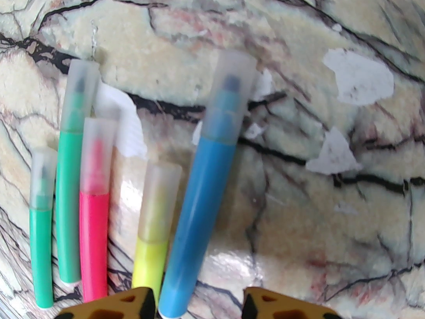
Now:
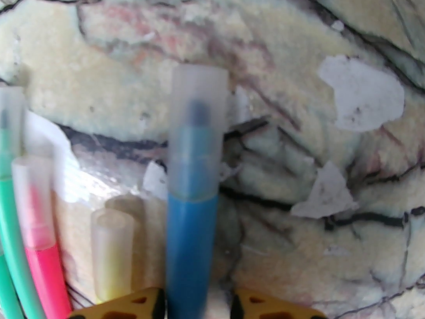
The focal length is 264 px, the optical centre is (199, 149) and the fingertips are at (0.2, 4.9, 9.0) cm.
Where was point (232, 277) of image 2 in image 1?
[257, 226]
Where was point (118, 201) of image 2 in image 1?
[169, 154]
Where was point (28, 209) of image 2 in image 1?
[91, 157]
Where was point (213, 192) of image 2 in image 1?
[235, 139]
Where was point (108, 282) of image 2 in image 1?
[153, 222]
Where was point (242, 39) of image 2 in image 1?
[268, 36]
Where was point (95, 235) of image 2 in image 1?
[149, 178]
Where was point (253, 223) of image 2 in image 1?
[276, 175]
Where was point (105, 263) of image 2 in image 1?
[154, 203]
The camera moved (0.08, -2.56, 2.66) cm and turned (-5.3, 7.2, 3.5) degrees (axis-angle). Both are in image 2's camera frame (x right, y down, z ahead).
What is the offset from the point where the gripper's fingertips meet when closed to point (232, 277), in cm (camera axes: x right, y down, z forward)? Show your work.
Match in image 1: (257, 226)
Lens distortion: too large to triangulate
Depth by eye: about 9.0 cm
Right of the camera: about 1.2 cm
Down from the camera: about 4.8 cm
Offset = (right, down, depth) - fingertips = (1.2, 4.8, 9.0) - (0.2, 4.9, 9.0) = (1.0, -0.1, 0.0) cm
Between the fingers? yes
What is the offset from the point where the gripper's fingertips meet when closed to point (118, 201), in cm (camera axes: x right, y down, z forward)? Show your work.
Match in image 1: (169, 154)
Lens distortion: small
Corrected for the turn = (169, 154) rotated by (5.3, -7.2, -3.5) degrees = (134, 132)
Disparity in y = 132 - 201 = -69 px
Pixels from centre = 132 - 149 = -17 px
Depth = (focal length * move down - pixels from centre * move ahead) / disparity = (264 * (-2.56) - (-17) * 2.66) / (-69) = (-675.84 - (-45.22)) / (-69) = -630.62 / (-69) = 9.1 cm
Right of the camera: about -3.0 cm
Down from the camera: about 1.9 cm
Offset = (right, down, depth) - fingertips = (-3.0, 1.9, 9.1) - (0.2, 4.9, 9.0) = (-3.2, -3.0, 0.1) cm
Between the fingers? no
